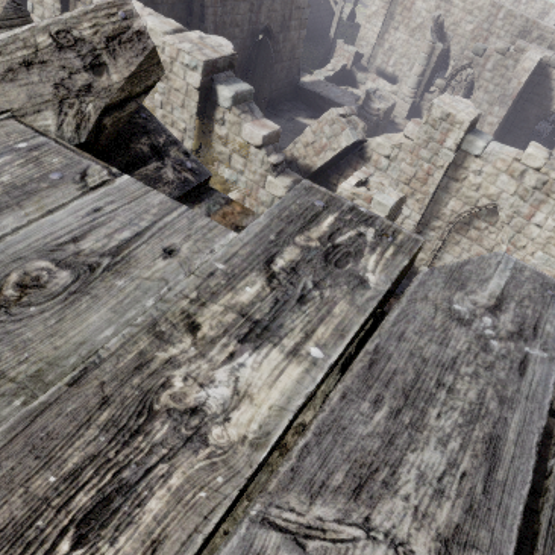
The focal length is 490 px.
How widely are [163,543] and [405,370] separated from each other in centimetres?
77

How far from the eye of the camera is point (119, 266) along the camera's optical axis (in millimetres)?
1646

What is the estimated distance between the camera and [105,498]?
1.10 meters

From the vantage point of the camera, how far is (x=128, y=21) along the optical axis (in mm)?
2347

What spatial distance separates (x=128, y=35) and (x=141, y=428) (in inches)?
73.9

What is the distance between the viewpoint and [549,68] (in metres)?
23.5

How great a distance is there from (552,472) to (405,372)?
48 cm

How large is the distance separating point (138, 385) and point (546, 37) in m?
32.2

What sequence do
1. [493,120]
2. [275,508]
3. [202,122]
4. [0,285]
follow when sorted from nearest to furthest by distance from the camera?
[275,508]
[0,285]
[202,122]
[493,120]

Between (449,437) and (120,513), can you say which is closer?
(120,513)

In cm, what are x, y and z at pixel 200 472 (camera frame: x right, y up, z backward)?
(-17, -46, -115)

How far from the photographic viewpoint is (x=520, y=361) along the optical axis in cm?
150

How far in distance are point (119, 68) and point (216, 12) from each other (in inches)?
685

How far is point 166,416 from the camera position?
126 centimetres

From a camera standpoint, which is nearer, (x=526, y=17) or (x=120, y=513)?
(x=120, y=513)

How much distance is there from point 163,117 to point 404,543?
13.3 m

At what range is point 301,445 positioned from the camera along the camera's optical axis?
118 centimetres

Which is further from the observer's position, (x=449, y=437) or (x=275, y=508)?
(x=449, y=437)

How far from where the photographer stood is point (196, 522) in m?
1.07

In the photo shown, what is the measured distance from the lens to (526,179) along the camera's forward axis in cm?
1342

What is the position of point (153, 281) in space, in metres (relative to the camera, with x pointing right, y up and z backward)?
(-0.39, -0.02, -1.61)

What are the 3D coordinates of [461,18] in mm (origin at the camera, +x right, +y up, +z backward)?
(11053, 15327, -28165)

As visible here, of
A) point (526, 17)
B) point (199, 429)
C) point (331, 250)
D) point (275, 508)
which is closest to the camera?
point (275, 508)
